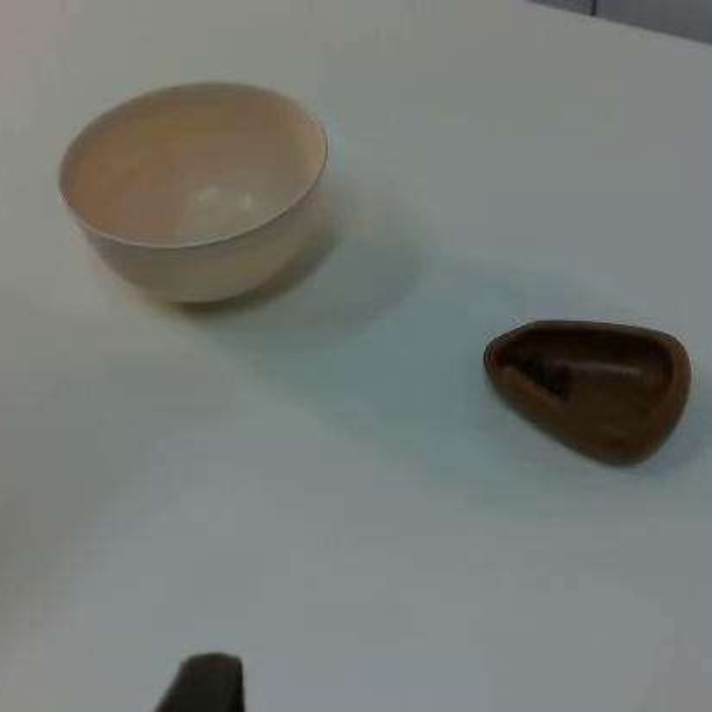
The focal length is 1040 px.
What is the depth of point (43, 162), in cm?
69.0
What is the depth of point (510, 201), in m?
0.623
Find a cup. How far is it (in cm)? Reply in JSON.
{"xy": [591, 386], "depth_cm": 50.9}
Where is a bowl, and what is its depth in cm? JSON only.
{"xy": [196, 187], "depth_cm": 63.0}
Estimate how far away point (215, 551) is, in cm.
47.5
